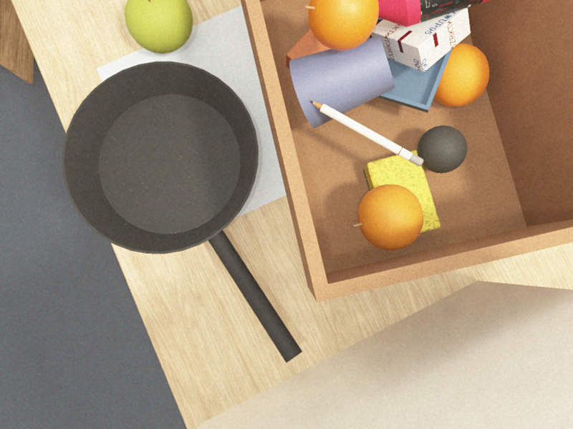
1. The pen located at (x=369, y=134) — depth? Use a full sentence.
The camera is separated from the pen located at (x=369, y=134) by 46.9 cm.
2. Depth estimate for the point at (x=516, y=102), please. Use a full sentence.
The photo places the point at (x=516, y=102) at a depth of 52.6 cm.
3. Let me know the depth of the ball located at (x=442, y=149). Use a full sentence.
The z-distance from the camera to the ball located at (x=442, y=149) is 50.5 cm.
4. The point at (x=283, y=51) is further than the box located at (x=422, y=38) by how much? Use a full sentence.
With the box located at (x=422, y=38) set to zero depth, the point at (x=283, y=51) sits at 13.1 cm.
